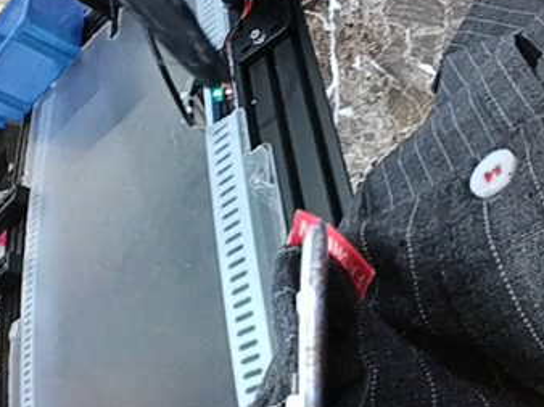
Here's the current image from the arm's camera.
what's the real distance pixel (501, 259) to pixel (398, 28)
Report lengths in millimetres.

322 mm or so.

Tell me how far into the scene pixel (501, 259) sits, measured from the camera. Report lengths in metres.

Roughly 0.100 m.

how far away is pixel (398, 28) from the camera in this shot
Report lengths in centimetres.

Close to 38.6 cm.

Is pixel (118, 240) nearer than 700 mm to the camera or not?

Yes

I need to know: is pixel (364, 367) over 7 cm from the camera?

Yes

